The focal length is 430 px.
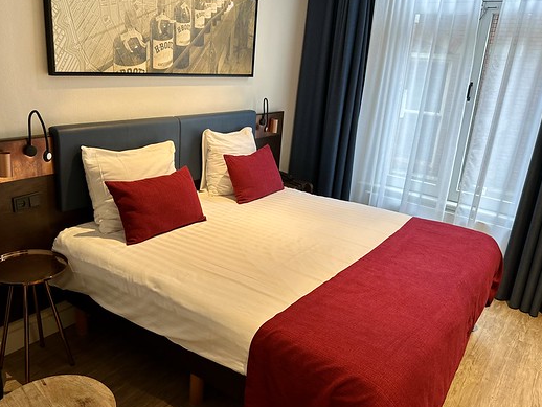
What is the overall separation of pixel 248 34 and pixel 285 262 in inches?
78.0

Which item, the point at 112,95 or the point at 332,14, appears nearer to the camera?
the point at 112,95

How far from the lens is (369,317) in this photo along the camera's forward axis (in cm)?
168

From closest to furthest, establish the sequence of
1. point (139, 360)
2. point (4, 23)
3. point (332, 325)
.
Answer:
1. point (332, 325)
2. point (4, 23)
3. point (139, 360)

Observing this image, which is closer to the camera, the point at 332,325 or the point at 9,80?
the point at 332,325

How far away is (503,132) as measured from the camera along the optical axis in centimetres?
316

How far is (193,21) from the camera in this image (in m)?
2.80

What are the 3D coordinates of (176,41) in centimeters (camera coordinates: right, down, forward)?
(-61, -104, 272)

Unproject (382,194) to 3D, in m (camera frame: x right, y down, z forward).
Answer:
(0.97, -0.08, 3.82)

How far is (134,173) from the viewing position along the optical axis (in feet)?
7.75

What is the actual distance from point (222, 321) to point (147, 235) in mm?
777

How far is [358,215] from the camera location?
2.92m

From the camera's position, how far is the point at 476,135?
3.27 meters

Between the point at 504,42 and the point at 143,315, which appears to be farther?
the point at 504,42

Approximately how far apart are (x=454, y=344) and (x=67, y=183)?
6.52 feet

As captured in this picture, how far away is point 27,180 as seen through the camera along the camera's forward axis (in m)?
2.06

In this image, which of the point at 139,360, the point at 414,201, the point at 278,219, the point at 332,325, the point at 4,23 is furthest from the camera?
the point at 414,201

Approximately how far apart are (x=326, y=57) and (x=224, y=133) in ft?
4.31

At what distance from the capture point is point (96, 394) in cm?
139

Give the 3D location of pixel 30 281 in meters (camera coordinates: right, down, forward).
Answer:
(-1.05, 0.34, 1.82)

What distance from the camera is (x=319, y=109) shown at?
3941 mm

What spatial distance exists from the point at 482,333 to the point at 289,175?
6.79 feet

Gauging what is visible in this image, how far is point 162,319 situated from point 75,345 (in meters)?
0.84
